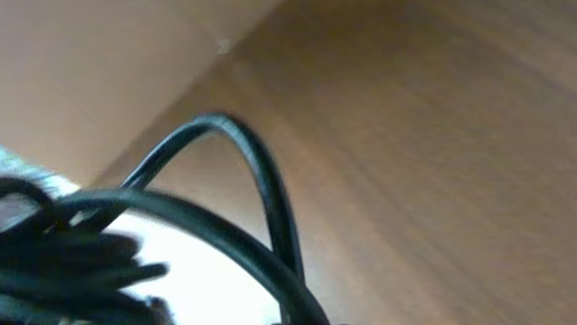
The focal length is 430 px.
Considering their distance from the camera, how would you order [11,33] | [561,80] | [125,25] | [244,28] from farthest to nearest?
[244,28], [125,25], [11,33], [561,80]

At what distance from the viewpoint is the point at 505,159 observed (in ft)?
1.58

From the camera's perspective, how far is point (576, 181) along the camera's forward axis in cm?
43.1

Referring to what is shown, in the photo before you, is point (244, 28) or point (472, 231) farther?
point (244, 28)

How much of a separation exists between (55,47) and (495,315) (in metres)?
0.73

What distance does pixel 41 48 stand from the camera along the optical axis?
70.7 cm

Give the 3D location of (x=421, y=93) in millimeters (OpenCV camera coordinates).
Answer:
(182, -93, 584)

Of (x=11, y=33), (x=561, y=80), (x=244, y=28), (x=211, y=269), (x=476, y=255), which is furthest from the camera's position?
(x=244, y=28)

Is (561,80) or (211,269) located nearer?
(561,80)

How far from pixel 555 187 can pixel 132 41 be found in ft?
2.21

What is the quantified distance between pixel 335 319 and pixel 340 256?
7.7 centimetres

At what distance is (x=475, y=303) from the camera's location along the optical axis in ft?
1.40

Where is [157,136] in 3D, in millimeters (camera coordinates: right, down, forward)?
(-246, -48, 846)

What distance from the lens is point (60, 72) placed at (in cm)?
73.8

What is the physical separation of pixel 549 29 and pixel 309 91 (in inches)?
13.42

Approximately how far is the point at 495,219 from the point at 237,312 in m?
0.34

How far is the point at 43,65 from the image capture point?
0.72 m

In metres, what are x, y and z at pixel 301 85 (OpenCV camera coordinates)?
(0.023, -0.123, 0.712)

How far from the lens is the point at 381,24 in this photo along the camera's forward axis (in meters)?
0.69

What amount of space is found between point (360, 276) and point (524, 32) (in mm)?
377

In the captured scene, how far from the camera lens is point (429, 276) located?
0.46 metres

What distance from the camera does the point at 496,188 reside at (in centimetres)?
47.1

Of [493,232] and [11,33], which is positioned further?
[11,33]
